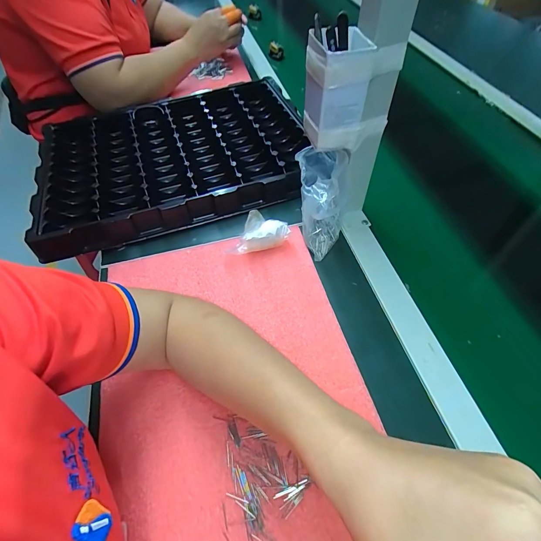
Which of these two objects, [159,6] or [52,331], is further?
[159,6]

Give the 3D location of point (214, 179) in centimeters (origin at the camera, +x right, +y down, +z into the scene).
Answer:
(-9.5, -15.6, 54.3)

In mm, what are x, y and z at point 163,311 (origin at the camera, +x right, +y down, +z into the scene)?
(-99, 38, 294)

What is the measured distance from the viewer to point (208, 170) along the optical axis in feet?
1.853

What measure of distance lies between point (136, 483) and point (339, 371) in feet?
0.730

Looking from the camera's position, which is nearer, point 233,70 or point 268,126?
point 268,126

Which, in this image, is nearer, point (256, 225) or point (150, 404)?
point (150, 404)

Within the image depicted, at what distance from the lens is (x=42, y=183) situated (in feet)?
1.653

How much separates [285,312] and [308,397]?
182 mm

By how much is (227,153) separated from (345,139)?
22.6 cm

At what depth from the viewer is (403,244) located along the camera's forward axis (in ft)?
2.722

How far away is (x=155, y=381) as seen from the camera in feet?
1.128

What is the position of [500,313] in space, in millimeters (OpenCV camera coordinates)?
(580, 108, 801)

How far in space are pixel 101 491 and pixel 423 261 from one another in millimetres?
835

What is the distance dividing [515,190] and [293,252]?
576 millimetres

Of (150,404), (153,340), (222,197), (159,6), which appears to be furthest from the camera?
(159,6)

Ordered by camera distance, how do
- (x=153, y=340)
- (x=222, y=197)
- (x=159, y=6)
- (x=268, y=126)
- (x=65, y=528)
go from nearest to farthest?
(x=65, y=528) → (x=153, y=340) → (x=222, y=197) → (x=268, y=126) → (x=159, y=6)

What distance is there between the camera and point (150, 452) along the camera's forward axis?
0.305 metres

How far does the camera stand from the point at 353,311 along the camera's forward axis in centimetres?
40.5

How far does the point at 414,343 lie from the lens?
1.209 ft

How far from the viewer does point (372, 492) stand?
14.9cm

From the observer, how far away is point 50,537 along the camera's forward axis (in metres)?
0.168

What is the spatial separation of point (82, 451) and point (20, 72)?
0.770m
